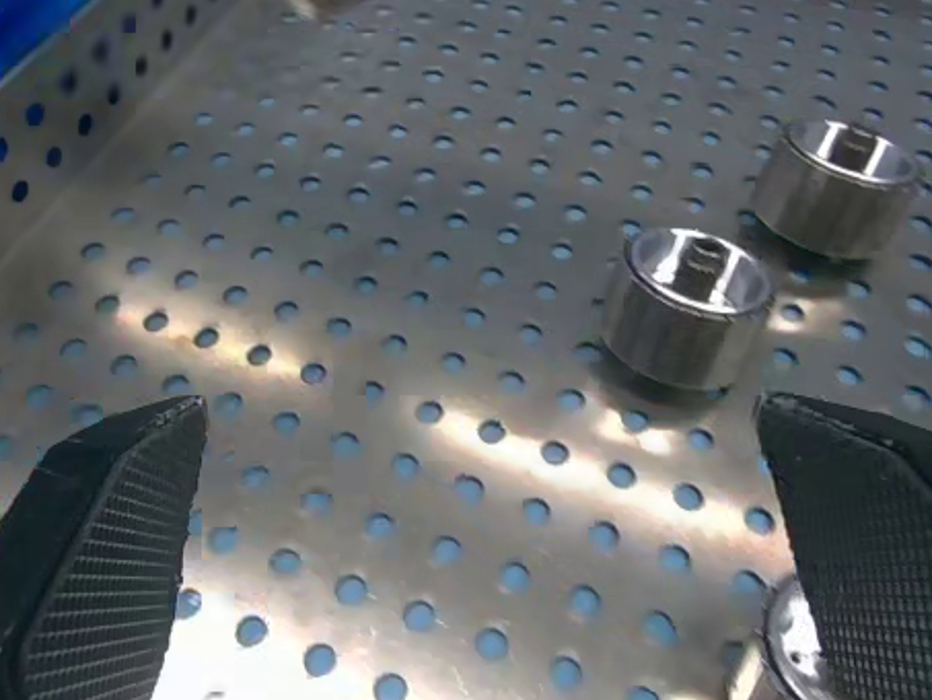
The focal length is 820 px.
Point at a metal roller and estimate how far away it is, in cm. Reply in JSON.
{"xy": [836, 186], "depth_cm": 20.9}
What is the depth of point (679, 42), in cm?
29.4
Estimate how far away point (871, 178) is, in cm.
20.5
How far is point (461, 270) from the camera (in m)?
0.23
